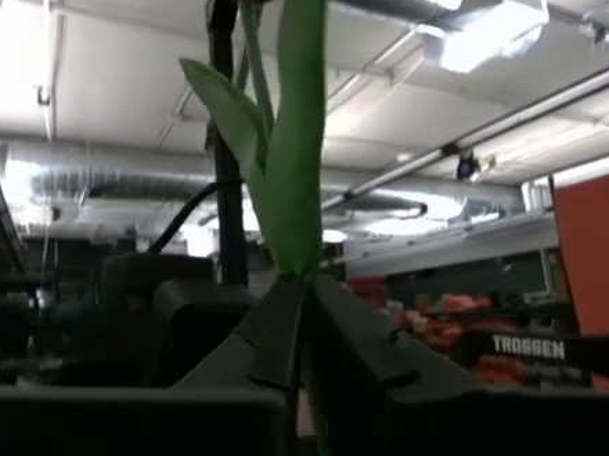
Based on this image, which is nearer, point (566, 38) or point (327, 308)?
point (327, 308)

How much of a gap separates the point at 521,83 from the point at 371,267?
8.634ft

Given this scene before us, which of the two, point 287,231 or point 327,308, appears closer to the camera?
point 327,308

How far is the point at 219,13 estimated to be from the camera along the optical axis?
0.790 metres

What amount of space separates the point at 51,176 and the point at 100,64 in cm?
134.4

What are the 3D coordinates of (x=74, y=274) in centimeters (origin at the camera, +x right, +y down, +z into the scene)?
(-248.3, 50.1, 462.7)

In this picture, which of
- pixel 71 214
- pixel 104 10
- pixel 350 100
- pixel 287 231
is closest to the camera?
pixel 287 231

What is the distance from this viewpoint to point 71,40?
2720mm

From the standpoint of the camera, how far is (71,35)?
105.19 inches

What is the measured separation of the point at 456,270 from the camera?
5.717m

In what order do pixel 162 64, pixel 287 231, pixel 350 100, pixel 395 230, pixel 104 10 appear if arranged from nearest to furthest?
1. pixel 287 231
2. pixel 104 10
3. pixel 162 64
4. pixel 350 100
5. pixel 395 230

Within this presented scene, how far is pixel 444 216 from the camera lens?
18.674 ft

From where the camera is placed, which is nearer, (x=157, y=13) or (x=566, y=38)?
(x=157, y=13)

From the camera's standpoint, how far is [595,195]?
182.6cm

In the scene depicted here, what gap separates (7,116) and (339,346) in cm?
409.0

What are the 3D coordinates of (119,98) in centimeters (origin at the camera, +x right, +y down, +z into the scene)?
(-142.9, -100.0, 334.4)

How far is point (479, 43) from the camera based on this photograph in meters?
2.503

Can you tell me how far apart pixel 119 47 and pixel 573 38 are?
3133mm

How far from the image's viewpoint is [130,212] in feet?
15.006

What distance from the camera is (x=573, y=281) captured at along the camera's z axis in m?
1.820

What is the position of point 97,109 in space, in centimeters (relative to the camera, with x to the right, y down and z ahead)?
(-164.7, -94.2, 342.7)

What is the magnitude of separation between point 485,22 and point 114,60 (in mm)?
2296

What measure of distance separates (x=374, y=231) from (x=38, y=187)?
3721mm
